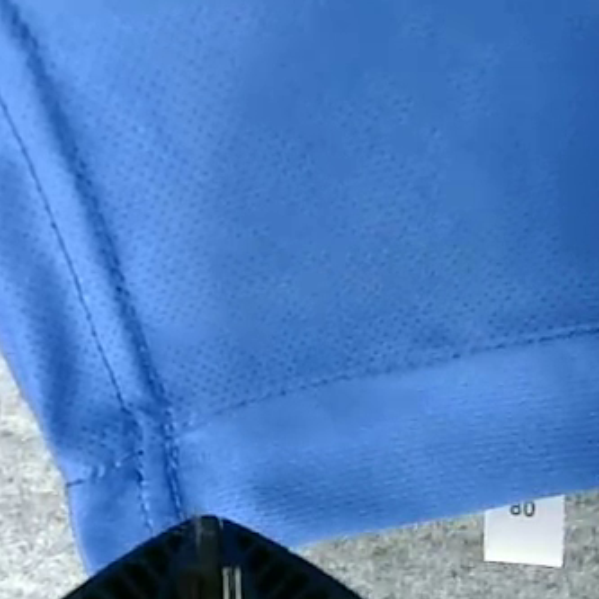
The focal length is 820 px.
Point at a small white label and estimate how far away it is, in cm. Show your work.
Location: (526, 531)
Edge pixels: (482, 532), (565, 532)
Span in pixels = 565 - 482 = 83 px
True span ≈ 1.6 cm
Distance = focal length * true span / span in pixels = 820 * 1.6 / 83 = 15.8 cm
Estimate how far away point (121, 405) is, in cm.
13.9
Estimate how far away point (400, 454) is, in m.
0.138
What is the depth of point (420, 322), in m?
0.132
